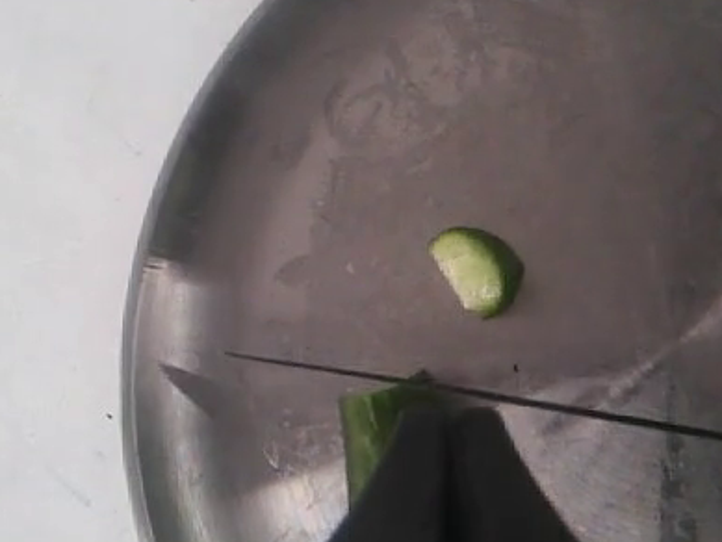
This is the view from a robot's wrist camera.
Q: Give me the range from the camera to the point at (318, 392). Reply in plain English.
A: In this image, the depth of the point at (318, 392) is roughly 9.0 inches.
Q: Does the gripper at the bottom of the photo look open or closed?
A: The gripper looks closed, with its dark fingers together.
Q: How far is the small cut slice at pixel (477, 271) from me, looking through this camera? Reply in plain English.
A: The range from the camera to the small cut slice at pixel (477, 271) is 8.5 inches.
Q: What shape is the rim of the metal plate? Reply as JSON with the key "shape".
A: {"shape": "round"}
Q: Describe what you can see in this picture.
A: A small green cut piece and a larger green piece of what looks like a vegetable sit on a round metal plate, with a thin blade across the plate and dark gripper fingers at the bottom edge.
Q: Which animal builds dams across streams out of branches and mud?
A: Beavers build dams across streams out of branches and mud.
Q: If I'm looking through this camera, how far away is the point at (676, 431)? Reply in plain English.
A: Looking through the camera, the point at (676, 431) is about 8.1 inches away.
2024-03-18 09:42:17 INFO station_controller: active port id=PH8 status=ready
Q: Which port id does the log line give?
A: PH8
